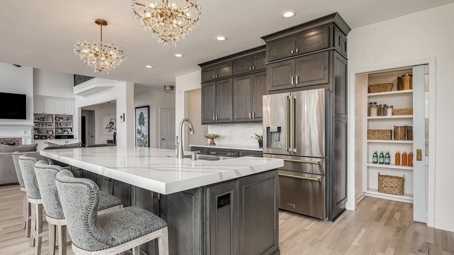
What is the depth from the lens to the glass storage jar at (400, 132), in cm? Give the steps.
Edge pixels: (399, 125), (399, 140)
Actual size parallel to the image plane ≈ 24.0 cm
Apparent size = 140 − 125 = 15 px
Focal length ≈ 240 px
Distance from the camera = focal length × actual size ÷ apparent size = 240 × 24.0 ÷ 15 = 384.0 cm
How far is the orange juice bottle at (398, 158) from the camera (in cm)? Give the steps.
Edge pixels: (397, 151), (397, 165)
Actual size parallel to the image plane ≈ 23.2 cm
Apparent size = 165 − 151 = 14 px
Distance from the camera = focal length × actual size ÷ apparent size = 240 × 23.2 ÷ 14 = 397.7 cm
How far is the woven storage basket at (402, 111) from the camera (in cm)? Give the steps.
Edge pixels: (393, 112), (412, 111)
Actual size parallel to the image plane ≈ 31.3 cm
Apparent size = √((412 − 393)² + (112 − 111)²) = 19 px
Distance from the camera = focal length × actual size ÷ apparent size = 240 × 31.3 ÷ 19 = 395.4 cm
